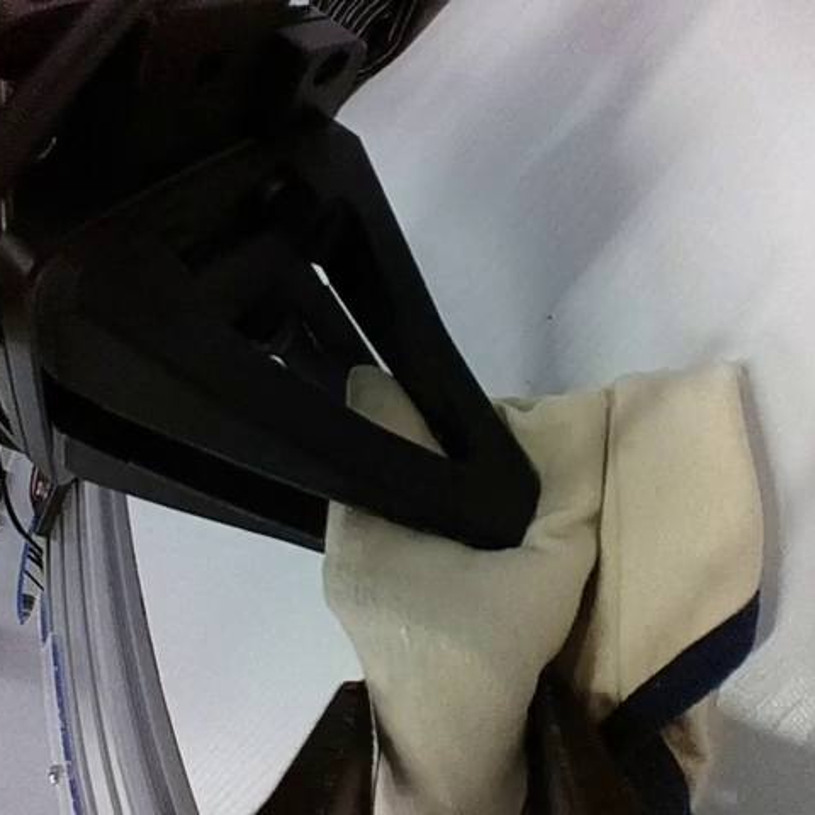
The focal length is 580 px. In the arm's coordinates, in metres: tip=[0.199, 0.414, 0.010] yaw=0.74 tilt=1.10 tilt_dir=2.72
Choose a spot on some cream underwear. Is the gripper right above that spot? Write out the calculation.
Cream underwear: pixel (447, 629)
Going straight down, the gripper lands at: (449, 706)
Offset right in the image ≈ 0.014 m
Offset up in the image ≈ 0.012 m
Image right, in the arm's axes = (cos(yaw), sin(yaw)) = (cos(0.74), sin(0.74)) = (0.738, 0.674)
Image up, in the arm's axes = (-sin(yaw), cos(yaw)) = (-0.674, 0.738)
Move = offset right · image right + offset up · image up = 0.014 · (0.738, 0.674) + 0.012 · (-0.674, 0.738) = (0.002, 0.018) m
Goal = tip + move = (0.199, 0.414) + (0.002, 0.018) = (0.201, 0.432) m
Distance to move = √(0.002² + 0.018²) = 0.018 m
Lined up (within 0.02 m)? 0.018 < 0.02, so yes
